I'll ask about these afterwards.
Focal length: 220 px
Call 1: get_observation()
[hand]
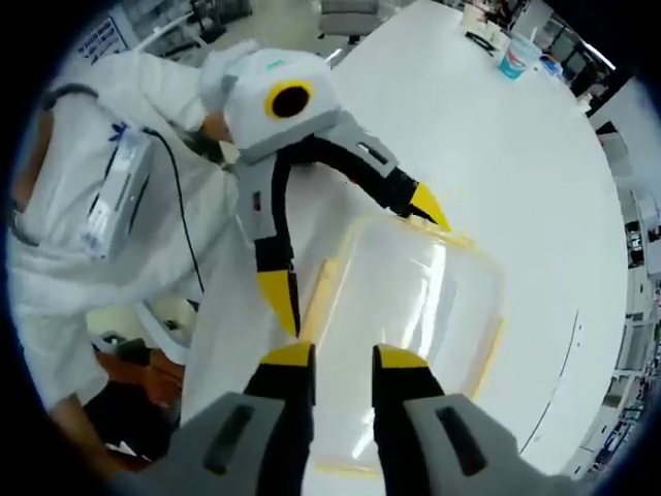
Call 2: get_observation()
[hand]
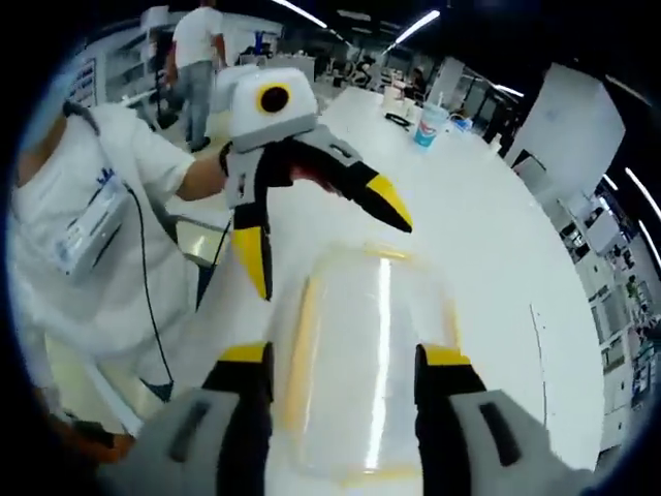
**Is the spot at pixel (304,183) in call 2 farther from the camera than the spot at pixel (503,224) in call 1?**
Yes.

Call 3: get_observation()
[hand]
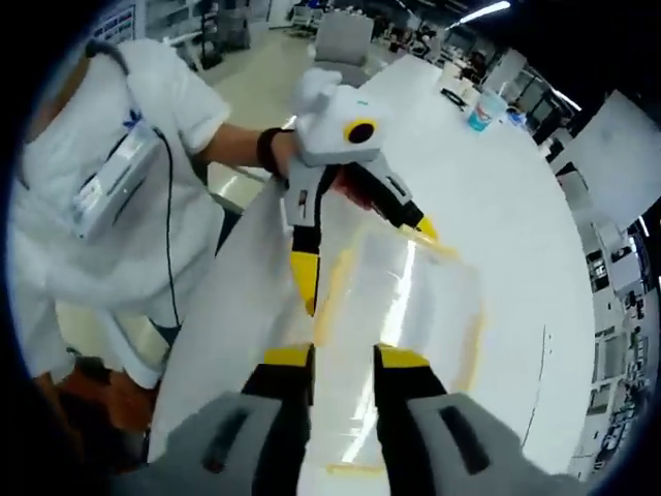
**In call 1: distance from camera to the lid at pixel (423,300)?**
20.8 centimetres.

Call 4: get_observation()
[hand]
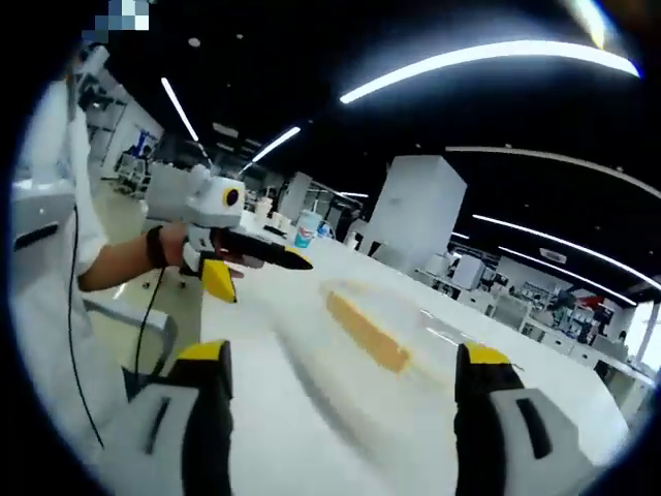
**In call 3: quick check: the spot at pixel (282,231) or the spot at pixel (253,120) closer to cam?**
The spot at pixel (282,231).

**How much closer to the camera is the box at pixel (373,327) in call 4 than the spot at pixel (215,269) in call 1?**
3.7 centimetres.

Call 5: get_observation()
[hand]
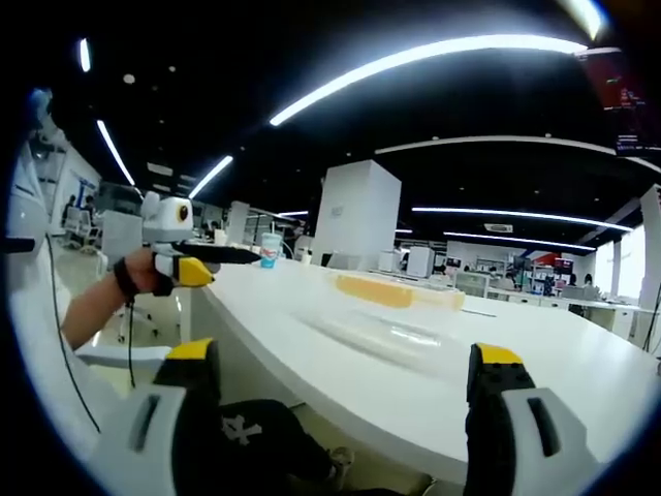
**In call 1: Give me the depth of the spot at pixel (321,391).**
18.8 centimetres.

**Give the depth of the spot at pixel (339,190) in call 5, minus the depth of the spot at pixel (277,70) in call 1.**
363.9 centimetres.

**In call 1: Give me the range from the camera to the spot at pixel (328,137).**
14.4 centimetres.

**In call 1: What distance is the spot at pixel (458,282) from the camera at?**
21.3 centimetres.

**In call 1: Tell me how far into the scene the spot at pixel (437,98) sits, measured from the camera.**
26.9 centimetres.

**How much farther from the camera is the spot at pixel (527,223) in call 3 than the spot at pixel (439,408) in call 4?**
21.6 centimetres.

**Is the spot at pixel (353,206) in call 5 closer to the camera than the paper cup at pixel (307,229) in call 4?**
No.

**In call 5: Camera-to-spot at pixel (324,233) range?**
371.3 centimetres.

